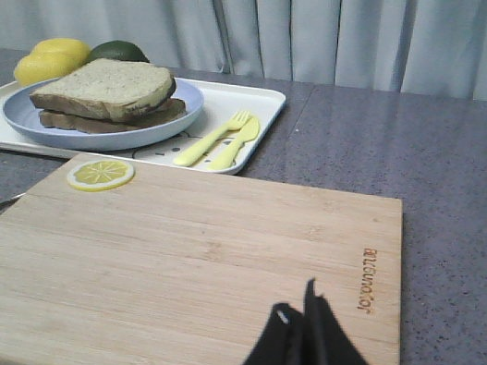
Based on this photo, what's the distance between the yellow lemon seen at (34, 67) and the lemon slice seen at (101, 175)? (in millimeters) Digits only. 285
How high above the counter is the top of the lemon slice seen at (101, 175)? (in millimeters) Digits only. 20
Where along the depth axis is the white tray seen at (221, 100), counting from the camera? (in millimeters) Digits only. 657
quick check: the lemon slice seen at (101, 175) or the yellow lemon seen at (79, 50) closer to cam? lemon slice
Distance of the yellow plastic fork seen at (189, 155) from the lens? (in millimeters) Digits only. 494
